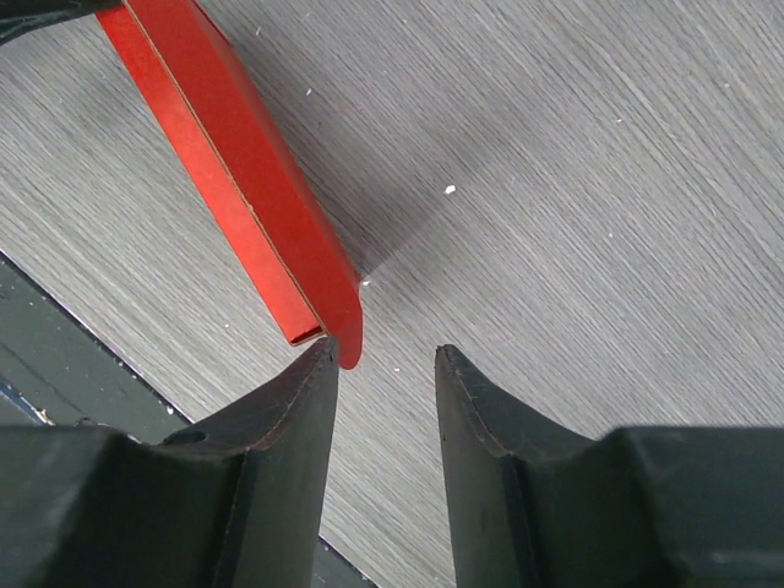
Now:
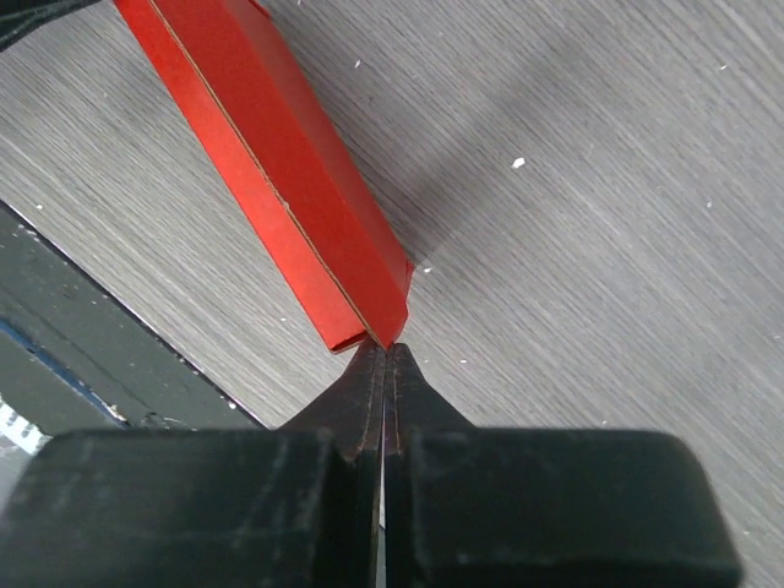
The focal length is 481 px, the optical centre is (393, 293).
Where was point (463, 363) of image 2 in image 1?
[397, 371]
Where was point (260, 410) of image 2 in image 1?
[198, 416]
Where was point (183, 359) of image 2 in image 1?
[122, 363]
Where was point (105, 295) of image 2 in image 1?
[44, 297]
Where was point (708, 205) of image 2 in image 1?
[609, 235]
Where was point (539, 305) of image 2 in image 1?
[466, 318]
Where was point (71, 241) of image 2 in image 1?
[11, 241]
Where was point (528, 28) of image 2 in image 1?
[460, 74]
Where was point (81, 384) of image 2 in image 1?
[9, 387]
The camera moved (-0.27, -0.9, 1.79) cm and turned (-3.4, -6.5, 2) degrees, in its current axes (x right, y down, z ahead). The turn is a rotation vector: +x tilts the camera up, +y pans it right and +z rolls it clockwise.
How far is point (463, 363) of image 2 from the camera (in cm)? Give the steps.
Match in image 1: (397, 371)
Lens distortion: small
With the camera's turn undone = (397, 371) rotated by (3.4, 6.5, -2) degrees = (454, 341)
Parallax in y = 341 − 363 = -22 px
Pixels from centre = 341 − 293 = 48 px
Depth = (focal length × move down − pixels from centre × move ahead) ÷ parallax = (481 × (-0.9) − 48 × 1.79) ÷ (-22) = (-432.9 − 85.92) ÷ (-22) = -518.82 ÷ (-22) = 23.6 cm
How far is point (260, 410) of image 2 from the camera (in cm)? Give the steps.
Match in image 1: (198, 416)
Lens distortion: small
With the camera's turn undone = (198, 416) rotated by (3.4, 6.5, -2) degrees = (265, 387)
Parallax in y = 387 − 410 = -23 px
Pixels from centre = 387 − 293 = 94 px
Depth = (focal length × move down − pixels from centre × move ahead) ÷ parallax = (481 × (-0.9) − 94 × 1.79) ÷ (-23) = (-432.9 − 168.26) ÷ (-23) = -601.16 ÷ (-23) = 26.1 cm
